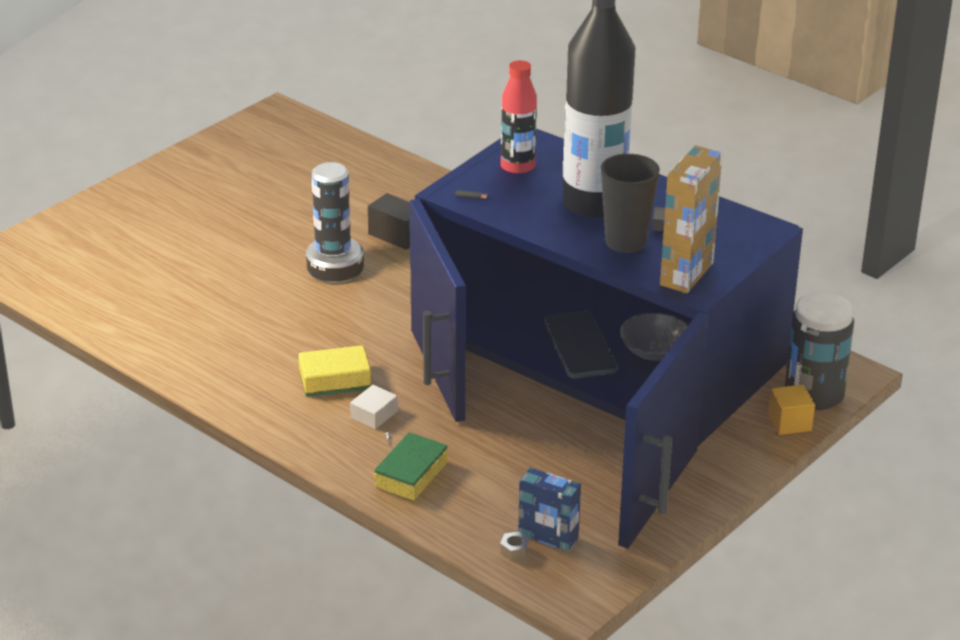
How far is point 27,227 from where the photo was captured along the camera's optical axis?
3.184 m

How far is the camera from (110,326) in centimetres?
297.0

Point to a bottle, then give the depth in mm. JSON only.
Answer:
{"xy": [596, 105], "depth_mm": 2703}

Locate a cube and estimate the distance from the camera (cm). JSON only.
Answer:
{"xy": [791, 409], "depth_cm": 274.9}

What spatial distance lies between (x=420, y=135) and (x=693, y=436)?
2408 millimetres

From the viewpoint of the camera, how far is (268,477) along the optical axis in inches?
154.78

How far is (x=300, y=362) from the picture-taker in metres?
2.850

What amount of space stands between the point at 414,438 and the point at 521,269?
1.455ft

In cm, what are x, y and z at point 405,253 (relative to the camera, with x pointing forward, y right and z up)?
(313.3, -11.2, 10.0)

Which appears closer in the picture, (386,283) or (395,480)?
(395,480)

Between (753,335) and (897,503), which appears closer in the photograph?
(753,335)

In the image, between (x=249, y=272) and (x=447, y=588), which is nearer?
(x=249, y=272)

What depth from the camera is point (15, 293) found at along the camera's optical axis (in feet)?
9.964

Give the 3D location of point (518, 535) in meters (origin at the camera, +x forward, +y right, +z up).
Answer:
(2.578, 0.048, -0.267)

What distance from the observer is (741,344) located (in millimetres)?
2748

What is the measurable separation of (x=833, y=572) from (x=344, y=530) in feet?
2.905

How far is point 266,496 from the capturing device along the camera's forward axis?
388.5 centimetres

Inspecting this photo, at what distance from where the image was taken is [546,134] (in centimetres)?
298.3

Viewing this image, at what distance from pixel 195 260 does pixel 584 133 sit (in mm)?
696
